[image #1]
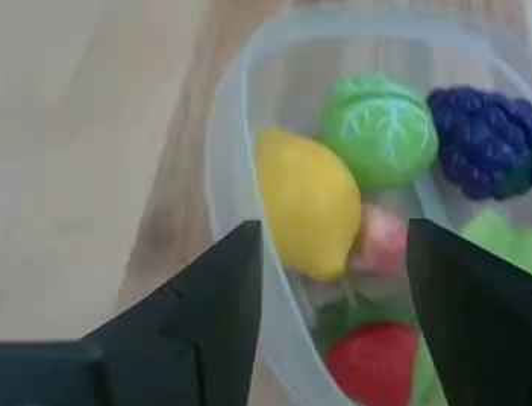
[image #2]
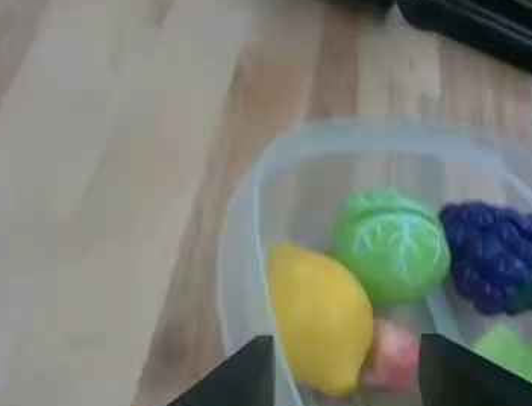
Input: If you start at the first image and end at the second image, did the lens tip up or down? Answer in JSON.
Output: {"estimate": "up"}
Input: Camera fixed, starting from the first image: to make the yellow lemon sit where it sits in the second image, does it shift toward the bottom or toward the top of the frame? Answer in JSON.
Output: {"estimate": "toward the bottom"}
